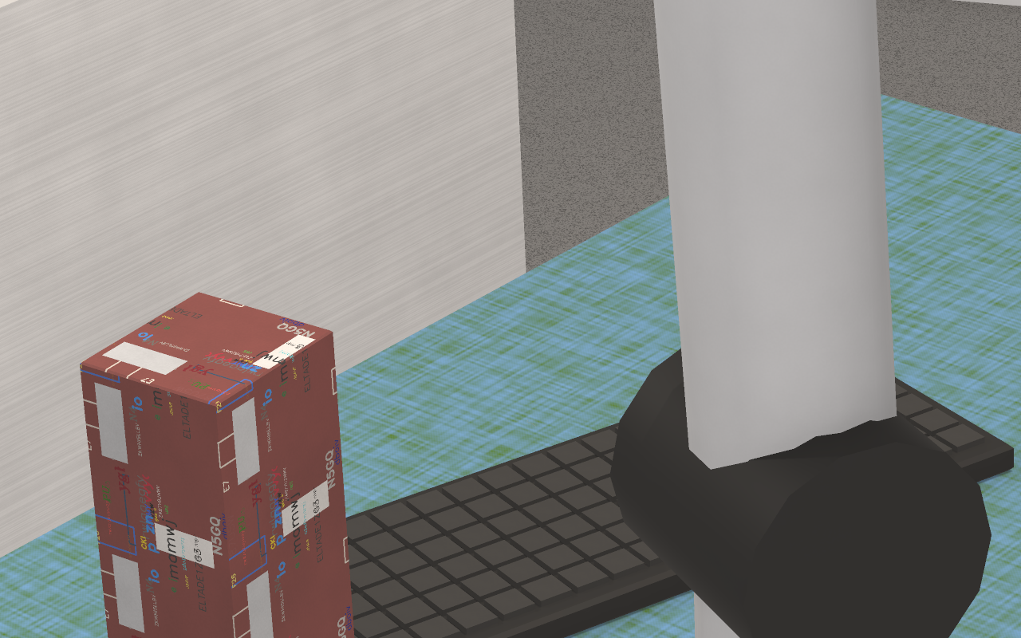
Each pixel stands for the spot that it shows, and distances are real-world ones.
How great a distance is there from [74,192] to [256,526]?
25.48 inches

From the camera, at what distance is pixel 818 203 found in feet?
4.550

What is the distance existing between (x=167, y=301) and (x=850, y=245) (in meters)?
0.867

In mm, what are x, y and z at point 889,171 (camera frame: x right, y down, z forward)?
(204, -79, 2093)

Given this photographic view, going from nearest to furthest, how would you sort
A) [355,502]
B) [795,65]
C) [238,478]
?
[795,65]
[238,478]
[355,502]

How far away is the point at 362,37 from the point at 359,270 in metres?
0.146

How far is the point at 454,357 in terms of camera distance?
1.919m

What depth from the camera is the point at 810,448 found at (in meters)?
1.426

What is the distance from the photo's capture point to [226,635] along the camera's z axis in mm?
1522

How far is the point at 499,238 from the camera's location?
242.5cm

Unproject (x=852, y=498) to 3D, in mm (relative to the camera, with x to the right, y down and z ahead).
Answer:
(125, 66, 1425)

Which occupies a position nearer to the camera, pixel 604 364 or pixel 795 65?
pixel 795 65

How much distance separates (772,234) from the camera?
54.73 inches

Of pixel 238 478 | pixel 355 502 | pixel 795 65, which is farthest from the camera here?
pixel 355 502

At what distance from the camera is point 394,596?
1682 millimetres

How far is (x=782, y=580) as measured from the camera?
1.427 m

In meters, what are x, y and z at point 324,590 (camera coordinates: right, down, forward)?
(-0.075, 0.109, 1.562)

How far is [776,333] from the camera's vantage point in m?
1.409

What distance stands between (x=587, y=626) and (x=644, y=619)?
26 millimetres

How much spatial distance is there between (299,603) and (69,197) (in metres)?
0.623

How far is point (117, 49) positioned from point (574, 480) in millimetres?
484

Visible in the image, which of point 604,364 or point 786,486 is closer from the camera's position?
point 786,486

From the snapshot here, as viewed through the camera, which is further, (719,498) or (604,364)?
(604,364)
